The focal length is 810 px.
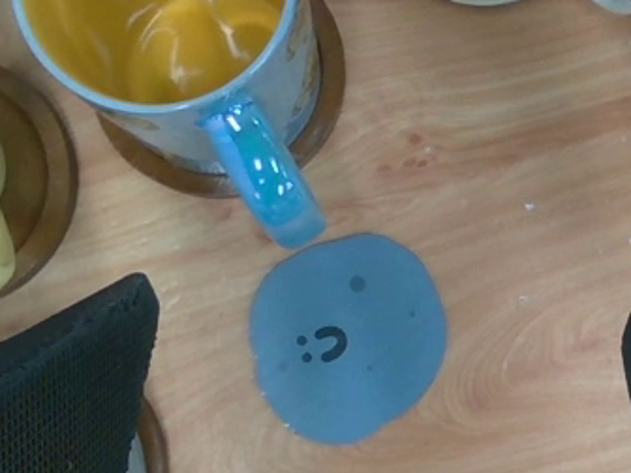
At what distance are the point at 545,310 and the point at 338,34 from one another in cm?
15.1

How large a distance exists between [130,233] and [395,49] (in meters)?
0.142

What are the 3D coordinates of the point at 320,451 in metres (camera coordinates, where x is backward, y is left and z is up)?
(-0.347, -0.003, -0.091)

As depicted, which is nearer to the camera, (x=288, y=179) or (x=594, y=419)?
(x=288, y=179)

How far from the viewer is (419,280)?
13.74 inches

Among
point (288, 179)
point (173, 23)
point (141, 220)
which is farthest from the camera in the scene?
point (141, 220)

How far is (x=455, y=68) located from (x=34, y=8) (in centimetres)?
18.3

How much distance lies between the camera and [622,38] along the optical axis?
13.91 inches

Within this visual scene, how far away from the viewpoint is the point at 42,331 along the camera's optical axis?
124 millimetres

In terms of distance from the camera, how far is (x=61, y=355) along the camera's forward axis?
11.3cm

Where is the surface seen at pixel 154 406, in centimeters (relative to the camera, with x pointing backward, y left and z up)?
(-35.4, 6.7, -7.2)

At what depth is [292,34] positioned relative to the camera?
24.3 cm

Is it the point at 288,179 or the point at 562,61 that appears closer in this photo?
the point at 288,179

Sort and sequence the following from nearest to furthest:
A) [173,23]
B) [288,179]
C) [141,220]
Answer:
1. [288,179]
2. [173,23]
3. [141,220]

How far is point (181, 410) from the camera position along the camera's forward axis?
0.353m

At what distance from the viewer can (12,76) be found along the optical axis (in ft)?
1.188

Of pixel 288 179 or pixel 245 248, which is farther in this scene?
pixel 245 248

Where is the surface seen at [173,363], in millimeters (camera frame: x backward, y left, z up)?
(-355, 59, -54)

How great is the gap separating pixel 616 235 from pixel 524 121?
65 millimetres

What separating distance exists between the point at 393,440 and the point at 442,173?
11.7cm

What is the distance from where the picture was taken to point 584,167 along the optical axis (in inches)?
13.77

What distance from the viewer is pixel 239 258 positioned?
0.357 metres

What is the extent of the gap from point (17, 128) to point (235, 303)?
0.392ft
